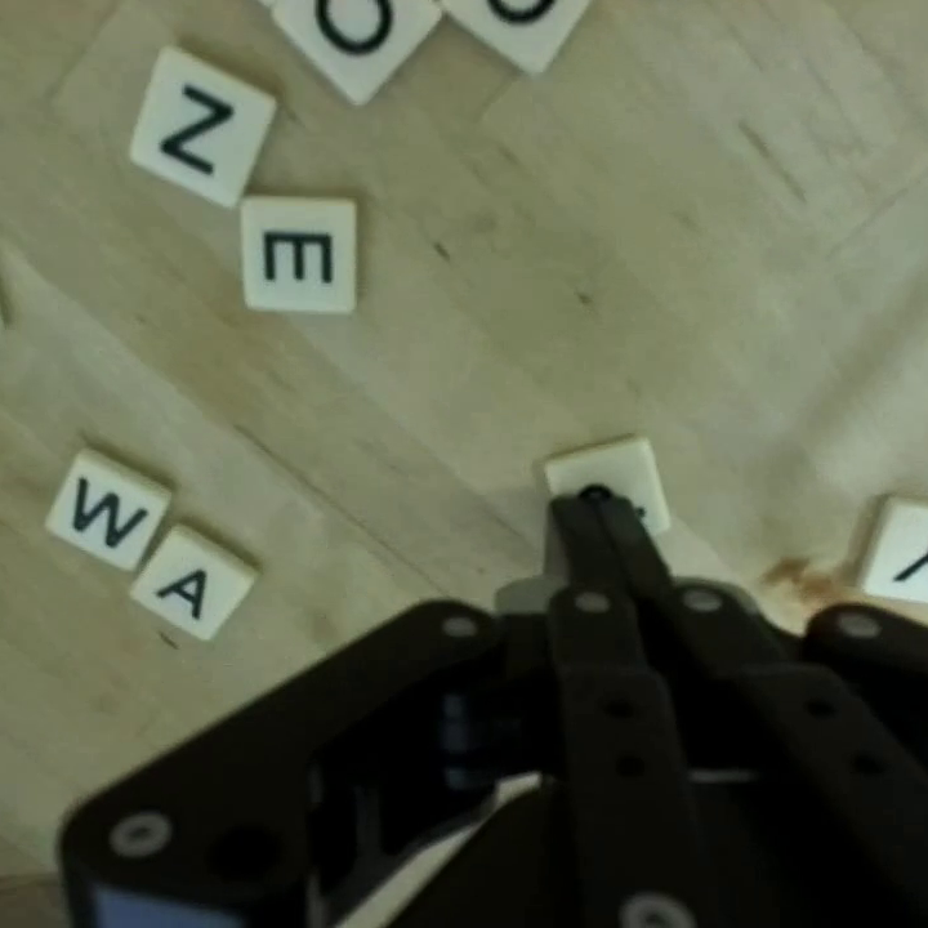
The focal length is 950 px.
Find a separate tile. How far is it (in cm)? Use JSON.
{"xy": [107, 511], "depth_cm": 17.7}
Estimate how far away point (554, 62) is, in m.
0.14
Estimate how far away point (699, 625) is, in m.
0.12
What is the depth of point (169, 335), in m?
0.17
